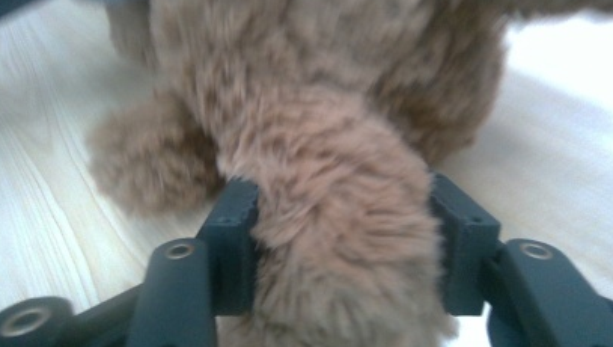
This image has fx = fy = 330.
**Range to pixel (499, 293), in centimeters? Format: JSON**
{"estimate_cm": 6.4}

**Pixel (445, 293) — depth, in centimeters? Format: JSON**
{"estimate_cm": 7.2}

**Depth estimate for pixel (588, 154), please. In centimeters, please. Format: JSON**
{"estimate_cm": 14.2}

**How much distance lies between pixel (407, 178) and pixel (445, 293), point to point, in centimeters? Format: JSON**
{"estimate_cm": 2.7}

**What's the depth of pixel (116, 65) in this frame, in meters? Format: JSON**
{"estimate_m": 0.270}

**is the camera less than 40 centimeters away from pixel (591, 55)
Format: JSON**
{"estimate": true}

